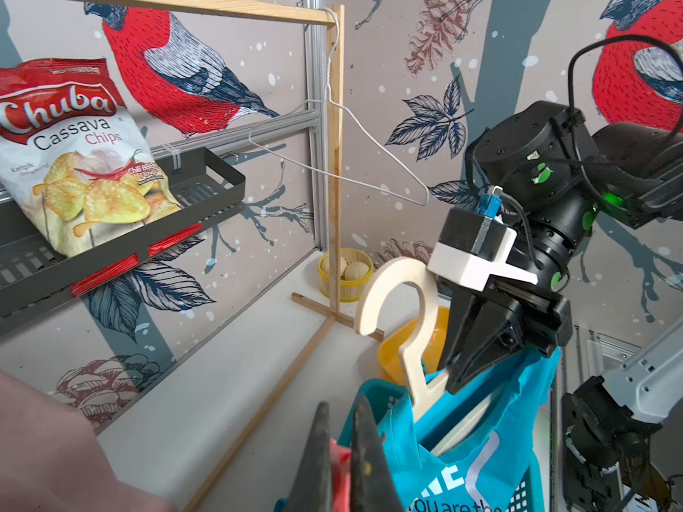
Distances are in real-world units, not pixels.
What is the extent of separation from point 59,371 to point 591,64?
1.07 metres

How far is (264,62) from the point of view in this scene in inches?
26.32

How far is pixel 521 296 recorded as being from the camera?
0.23m

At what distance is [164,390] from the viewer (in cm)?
59.5

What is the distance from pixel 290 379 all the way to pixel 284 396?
0.04 m

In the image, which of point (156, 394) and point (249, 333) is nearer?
point (156, 394)

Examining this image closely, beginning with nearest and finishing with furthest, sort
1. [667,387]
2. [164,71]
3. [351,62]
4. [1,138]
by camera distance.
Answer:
[1,138]
[667,387]
[164,71]
[351,62]

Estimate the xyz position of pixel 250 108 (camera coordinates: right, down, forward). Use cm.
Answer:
(-21.8, -33.1, 67.8)

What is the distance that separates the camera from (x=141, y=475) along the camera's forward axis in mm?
473

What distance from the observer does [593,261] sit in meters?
0.67

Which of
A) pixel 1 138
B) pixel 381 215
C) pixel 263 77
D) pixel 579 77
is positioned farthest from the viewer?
pixel 381 215

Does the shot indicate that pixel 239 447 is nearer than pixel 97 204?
No

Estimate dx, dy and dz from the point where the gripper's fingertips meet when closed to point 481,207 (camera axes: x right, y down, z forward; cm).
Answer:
(9.9, -8.1, 10.6)

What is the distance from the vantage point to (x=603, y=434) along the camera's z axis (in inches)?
17.34

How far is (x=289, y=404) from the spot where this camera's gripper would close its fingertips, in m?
0.54

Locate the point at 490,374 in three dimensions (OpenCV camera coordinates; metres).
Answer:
(0.140, 0.105, 0.278)

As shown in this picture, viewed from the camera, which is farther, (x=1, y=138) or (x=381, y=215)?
(x=381, y=215)

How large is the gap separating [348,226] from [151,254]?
0.66 metres

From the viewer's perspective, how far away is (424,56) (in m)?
0.64

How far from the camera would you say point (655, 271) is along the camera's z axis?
61.5cm

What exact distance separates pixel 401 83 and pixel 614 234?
0.56 meters

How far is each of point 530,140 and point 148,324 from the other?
2.344 ft

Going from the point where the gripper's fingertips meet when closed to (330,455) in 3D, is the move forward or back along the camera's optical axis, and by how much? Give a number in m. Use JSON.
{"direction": "back", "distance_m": 0.022}

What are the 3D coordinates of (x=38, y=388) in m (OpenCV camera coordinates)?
(-0.505, 0.207, 0.470)

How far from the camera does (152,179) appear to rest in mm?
406

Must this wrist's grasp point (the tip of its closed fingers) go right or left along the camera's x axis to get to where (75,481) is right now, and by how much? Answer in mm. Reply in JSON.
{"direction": "left", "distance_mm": 283}

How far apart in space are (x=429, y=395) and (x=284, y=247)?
764mm
